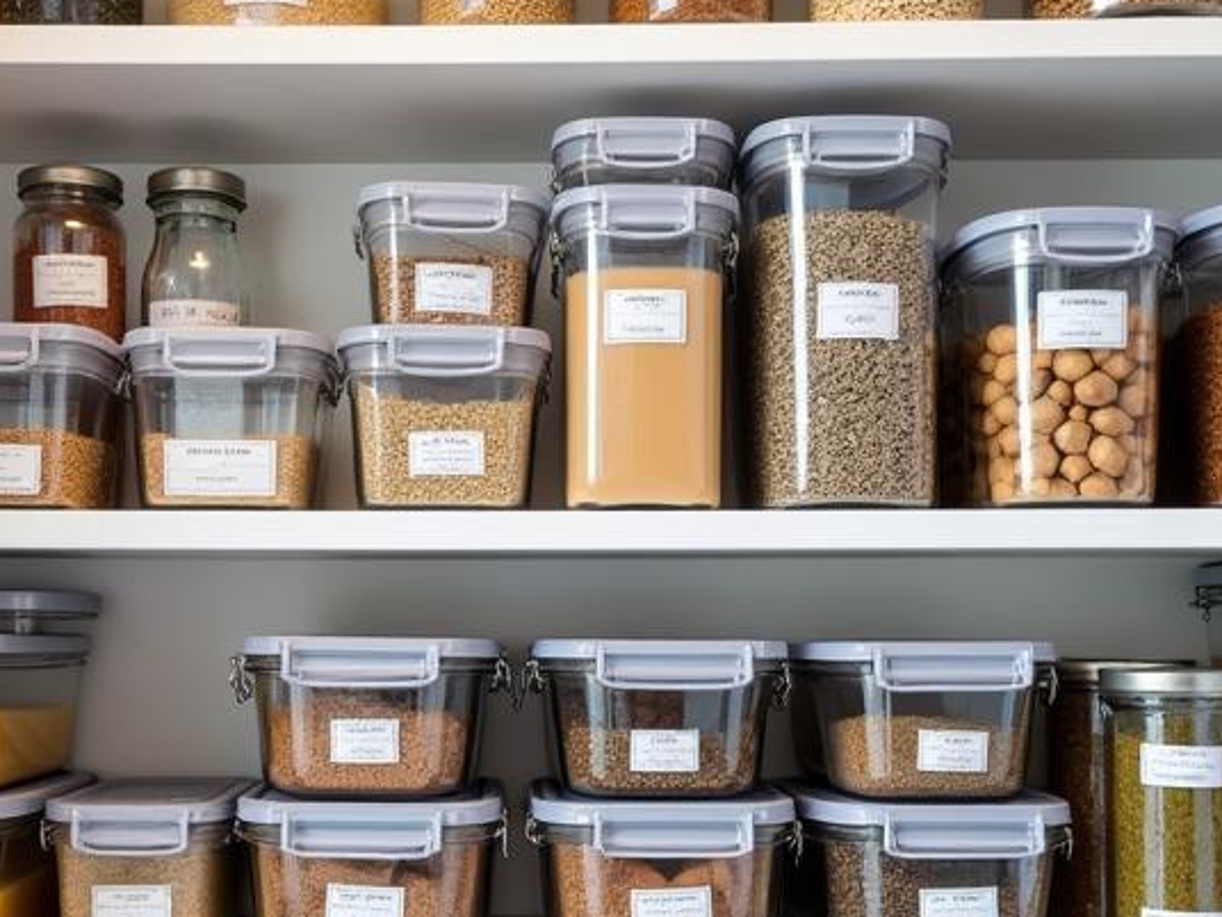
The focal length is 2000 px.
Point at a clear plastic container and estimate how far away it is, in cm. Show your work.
Location: (842, 309)
Edges: (837, 505), (842, 117)
Apparent size = sqrt((842 - 837)**2 + (505 - 117)**2) = 388 px
Real size ~ 19.7 cm
Distance = focal length * real size / apparent size = 2000 * 19.7 / 388 = 101.5 cm
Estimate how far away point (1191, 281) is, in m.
1.060
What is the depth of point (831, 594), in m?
1.197
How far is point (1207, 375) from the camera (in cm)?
104.7
